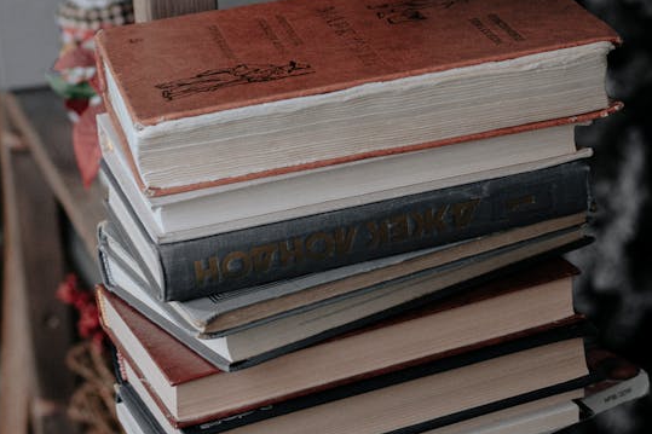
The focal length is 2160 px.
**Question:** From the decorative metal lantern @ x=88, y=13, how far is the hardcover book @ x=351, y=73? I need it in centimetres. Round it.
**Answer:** 44

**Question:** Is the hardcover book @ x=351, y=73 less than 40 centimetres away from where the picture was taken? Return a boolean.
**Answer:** False

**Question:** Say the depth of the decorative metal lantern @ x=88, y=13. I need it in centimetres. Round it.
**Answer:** 137

